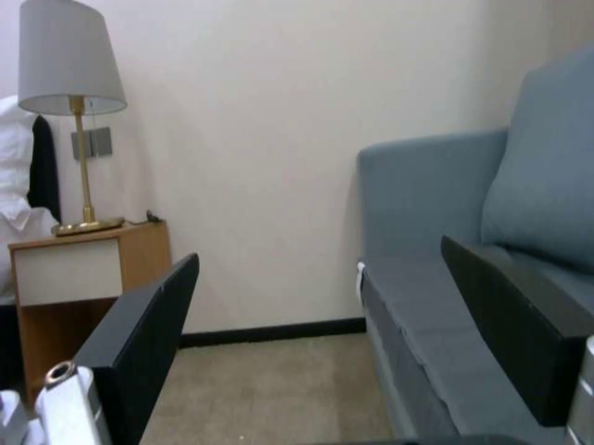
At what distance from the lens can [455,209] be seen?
1041 mm

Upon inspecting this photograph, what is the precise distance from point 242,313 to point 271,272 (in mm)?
184

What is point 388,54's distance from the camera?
3.965 feet

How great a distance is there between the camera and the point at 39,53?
967mm

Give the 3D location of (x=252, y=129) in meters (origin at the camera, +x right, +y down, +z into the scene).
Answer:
(-0.184, -0.281, 1.264)

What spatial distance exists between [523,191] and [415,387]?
0.632 metres

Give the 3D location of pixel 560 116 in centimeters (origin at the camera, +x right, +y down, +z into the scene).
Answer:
(65.0, -19.1, 74.3)

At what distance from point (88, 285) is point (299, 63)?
0.975 m

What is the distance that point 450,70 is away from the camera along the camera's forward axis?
1.199 metres

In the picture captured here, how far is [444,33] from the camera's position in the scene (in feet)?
3.903

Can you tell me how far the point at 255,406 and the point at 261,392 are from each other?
0.202ft

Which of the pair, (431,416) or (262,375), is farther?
(262,375)

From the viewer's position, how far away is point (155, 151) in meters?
1.297

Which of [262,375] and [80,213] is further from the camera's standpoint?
[80,213]

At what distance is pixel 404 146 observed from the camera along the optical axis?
1.075 metres

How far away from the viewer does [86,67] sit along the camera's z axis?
1007mm

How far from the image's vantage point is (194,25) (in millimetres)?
1246

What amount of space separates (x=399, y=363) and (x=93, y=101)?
1.175 meters

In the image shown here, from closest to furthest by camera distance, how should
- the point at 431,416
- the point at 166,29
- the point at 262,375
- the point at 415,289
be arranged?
1. the point at 431,416
2. the point at 415,289
3. the point at 262,375
4. the point at 166,29

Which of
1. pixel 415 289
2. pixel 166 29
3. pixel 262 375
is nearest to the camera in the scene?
pixel 415 289

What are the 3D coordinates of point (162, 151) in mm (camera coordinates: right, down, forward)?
(-575, -220, 1295)

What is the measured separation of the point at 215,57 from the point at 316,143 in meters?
0.495
